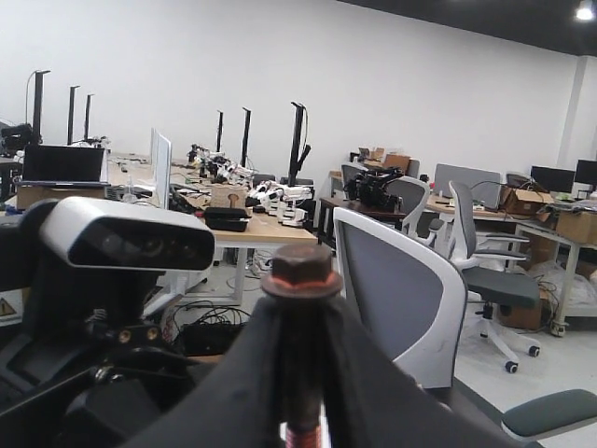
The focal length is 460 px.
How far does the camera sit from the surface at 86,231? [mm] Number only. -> 179
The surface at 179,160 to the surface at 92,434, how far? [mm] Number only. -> 4626
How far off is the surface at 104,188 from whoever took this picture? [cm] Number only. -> 198.6
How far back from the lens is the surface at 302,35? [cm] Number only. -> 479.1
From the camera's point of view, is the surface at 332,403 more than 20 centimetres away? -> Nope.
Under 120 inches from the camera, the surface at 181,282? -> Yep.
